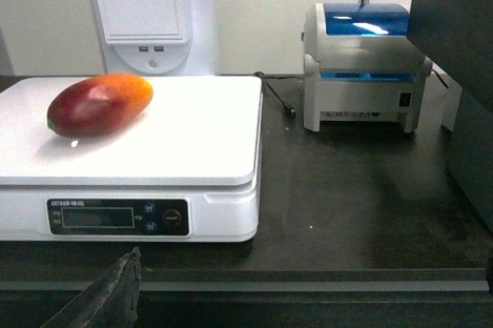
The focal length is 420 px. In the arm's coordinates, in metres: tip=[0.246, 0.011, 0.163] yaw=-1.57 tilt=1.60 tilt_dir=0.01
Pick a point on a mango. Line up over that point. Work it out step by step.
Mango: at (99, 104)
Going straight down, the gripper lands: below the image
Offset right in the image ≈ -0.184 m
Offset up in the image ≈ 0.317 m
Image right, in the arm's axes = (cos(yaw), sin(yaw)) = (cos(-1.57), sin(-1.57)) = (0.001, -1.000)
Image up, in the arm's axes = (-sin(yaw), cos(yaw)) = (1.000, 0.001)
Move = offset right * image right + offset up * image up = -0.184 * (0.001, -1.000) + 0.317 * (1.000, 0.001) = (0.317, 0.184) m
Goal = tip + move = (0.246, 0.011) + (0.317, 0.184) = (0.563, 0.195) m
Length of the move = sqrt(0.317^2 + 0.184^2) = 0.367 m
Lined up already (within 0.02 m)? 0.367 >= 0.02, so no
